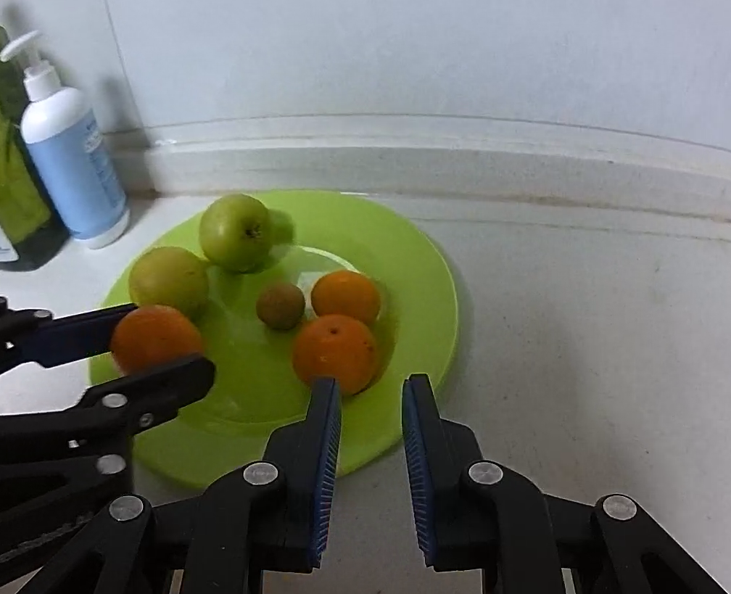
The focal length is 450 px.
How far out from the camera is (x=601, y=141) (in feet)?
0.967

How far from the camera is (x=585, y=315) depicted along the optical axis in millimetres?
254

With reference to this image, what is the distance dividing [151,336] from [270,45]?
23.3 centimetres

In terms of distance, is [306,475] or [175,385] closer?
[306,475]

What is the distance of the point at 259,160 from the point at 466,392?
23.9cm

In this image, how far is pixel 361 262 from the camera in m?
0.285

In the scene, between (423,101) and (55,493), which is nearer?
(55,493)

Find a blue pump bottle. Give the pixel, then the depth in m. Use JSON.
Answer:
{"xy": [72, 161], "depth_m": 0.269}

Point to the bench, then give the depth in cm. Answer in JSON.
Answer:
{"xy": [655, 386], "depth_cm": 21.4}

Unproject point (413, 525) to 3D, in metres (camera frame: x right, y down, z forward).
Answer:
(0.021, 0.104, 0.183)

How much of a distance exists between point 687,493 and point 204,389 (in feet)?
0.767

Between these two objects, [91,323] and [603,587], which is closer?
[603,587]

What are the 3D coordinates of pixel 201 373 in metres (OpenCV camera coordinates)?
(-0.060, 0.028, 0.155)

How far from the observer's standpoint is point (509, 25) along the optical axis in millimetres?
247

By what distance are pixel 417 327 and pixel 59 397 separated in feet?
0.754

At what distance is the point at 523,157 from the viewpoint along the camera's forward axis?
306 millimetres

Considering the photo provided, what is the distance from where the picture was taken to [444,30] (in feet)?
0.846

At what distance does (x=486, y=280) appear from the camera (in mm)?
280

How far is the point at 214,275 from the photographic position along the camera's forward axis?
0.953 feet
